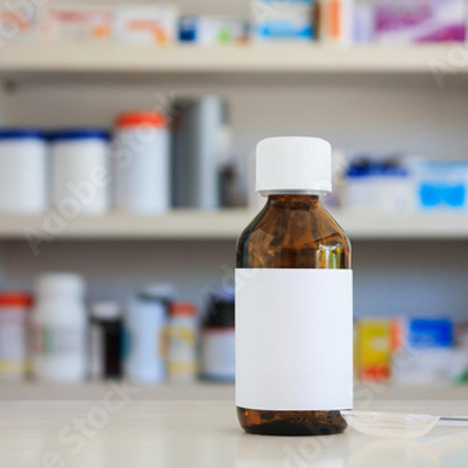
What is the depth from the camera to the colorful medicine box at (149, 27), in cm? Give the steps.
Edges: (112, 23), (176, 25)
Actual size across the view ≈ 12.5 cm
Size in pixels = √((176 - 112)² + (25 - 23)²) = 64 px
Focal length ≈ 820 px
Distance from the camera = focal length × actual size / size in pixels = 820 × 12.5 / 64 = 160.2 cm
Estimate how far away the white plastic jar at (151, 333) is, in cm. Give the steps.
Edges: (151, 284), (143, 384)
Actual size across the view ≈ 19.5 cm
Size in pixels = √((151 - 143)² + (384 - 284)²) = 100 px
Distance from the camera = focal length × actual size / size in pixels = 820 × 19.5 / 100 = 159.9 cm
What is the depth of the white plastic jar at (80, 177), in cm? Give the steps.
Edges: (80, 128), (80, 215)
Actual size across the view ≈ 17.0 cm
Size in pixels = 215 - 128 = 87 px
Distance from the camera = focal length × actual size / size in pixels = 820 × 17.0 / 87 = 160.2 cm
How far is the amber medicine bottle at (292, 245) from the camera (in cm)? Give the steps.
Edges: (292, 135), (292, 435)
Actual size across the view ≈ 16.0 cm
Size in pixels = 435 - 135 = 300 px
Distance from the camera = focal length × actual size / size in pixels = 820 × 16.0 / 300 = 43.7 cm
